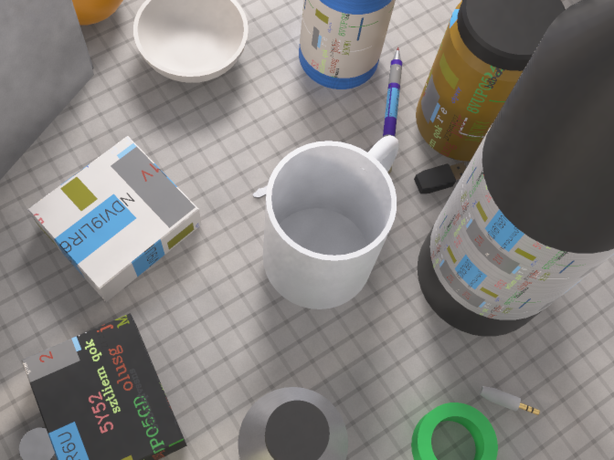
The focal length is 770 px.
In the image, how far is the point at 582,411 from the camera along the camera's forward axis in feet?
1.60

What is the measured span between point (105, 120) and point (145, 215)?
9.6cm

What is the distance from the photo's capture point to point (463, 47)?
45.4 cm

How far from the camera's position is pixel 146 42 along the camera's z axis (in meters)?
0.55

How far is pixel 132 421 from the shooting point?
437 mm

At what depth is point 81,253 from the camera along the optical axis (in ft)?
1.56

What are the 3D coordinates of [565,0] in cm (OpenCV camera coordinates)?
(20.6, -18.4, 61.3)

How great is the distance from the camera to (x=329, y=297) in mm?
478

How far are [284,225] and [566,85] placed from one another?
26.0 cm

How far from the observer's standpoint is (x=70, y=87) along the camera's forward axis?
1.761ft

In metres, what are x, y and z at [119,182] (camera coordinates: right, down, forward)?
(-0.121, -0.030, 0.495)

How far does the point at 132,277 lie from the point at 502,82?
259 mm

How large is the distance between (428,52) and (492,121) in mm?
115

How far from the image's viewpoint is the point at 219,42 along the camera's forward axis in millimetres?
570

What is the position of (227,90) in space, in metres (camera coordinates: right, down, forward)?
(-0.058, -0.101, 0.559)

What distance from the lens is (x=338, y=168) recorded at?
1.532ft
